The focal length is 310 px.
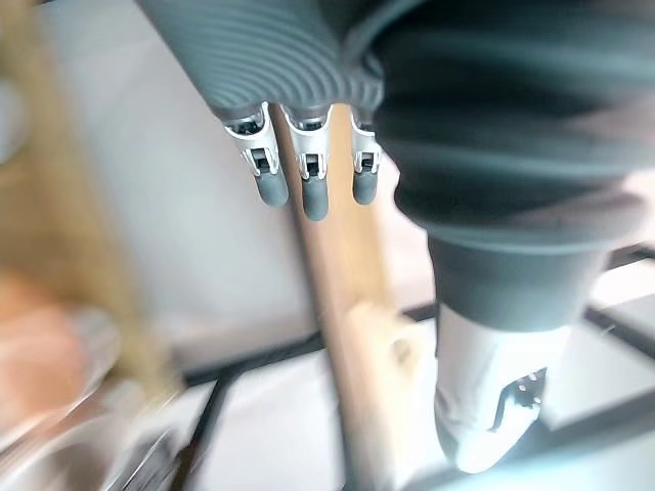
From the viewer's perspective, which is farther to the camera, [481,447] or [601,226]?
[481,447]

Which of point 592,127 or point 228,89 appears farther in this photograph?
point 228,89

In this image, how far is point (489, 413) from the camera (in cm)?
7.3

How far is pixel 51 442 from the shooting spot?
291 millimetres

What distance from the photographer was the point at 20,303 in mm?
332

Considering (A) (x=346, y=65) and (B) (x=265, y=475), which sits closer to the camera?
(A) (x=346, y=65)

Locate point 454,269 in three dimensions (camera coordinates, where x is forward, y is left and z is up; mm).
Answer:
(64, -25, -3)

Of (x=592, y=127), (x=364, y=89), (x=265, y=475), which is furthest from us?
(x=265, y=475)

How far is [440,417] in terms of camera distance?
8.5 centimetres

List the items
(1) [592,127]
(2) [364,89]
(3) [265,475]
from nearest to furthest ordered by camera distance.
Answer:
1. (1) [592,127]
2. (2) [364,89]
3. (3) [265,475]

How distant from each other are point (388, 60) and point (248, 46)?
0.029 meters

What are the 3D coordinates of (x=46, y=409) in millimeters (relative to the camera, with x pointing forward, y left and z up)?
(287, 273, -148)

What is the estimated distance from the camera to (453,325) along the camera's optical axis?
6.9cm

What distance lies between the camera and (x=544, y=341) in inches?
2.38

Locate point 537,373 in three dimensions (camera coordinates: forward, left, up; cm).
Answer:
(6.4, -4.2, -2.5)

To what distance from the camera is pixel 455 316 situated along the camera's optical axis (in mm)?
68

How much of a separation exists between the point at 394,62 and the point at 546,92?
24 mm

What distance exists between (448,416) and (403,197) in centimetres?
6.0

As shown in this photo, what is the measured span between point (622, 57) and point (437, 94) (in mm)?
23

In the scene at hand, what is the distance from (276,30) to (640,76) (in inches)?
2.25

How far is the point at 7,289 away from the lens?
0.321 m

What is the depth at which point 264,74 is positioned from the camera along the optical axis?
7.0 centimetres

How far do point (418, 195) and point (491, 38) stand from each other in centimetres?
2.7
